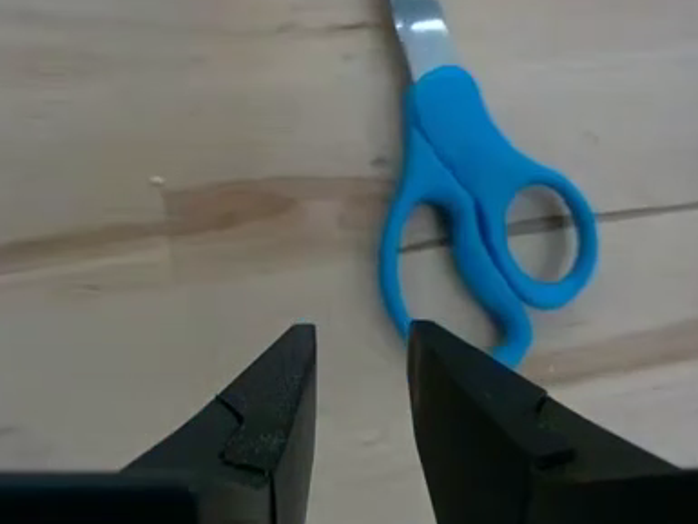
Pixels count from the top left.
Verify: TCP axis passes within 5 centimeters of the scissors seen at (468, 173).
Yes
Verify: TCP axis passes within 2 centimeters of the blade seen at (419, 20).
No
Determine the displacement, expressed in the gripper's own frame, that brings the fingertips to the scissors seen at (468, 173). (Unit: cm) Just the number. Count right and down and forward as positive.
3.0, -2.2, 4.8
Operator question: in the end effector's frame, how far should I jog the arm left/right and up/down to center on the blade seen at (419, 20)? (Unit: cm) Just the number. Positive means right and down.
1.6, -5.8
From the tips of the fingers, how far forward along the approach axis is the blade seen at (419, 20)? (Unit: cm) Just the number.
5.6
